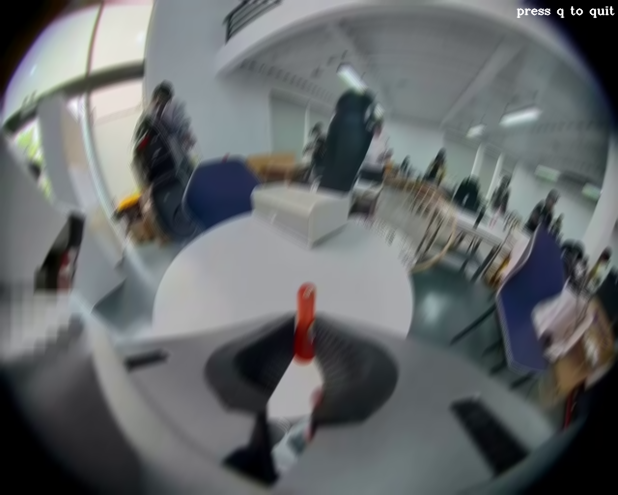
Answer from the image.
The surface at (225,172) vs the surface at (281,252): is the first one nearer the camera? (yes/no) no
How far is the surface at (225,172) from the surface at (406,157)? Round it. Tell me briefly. Around 220 inches, point to point.
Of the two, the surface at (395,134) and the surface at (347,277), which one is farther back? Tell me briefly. The surface at (395,134) sits farther back.
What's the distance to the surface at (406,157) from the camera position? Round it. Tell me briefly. 154 inches or so.
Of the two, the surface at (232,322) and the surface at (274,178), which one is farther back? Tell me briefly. The surface at (274,178) is deeper.
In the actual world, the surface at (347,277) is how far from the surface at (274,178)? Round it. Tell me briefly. That's roughly 128 inches.
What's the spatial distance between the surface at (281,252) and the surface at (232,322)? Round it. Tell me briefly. I get 6 inches.
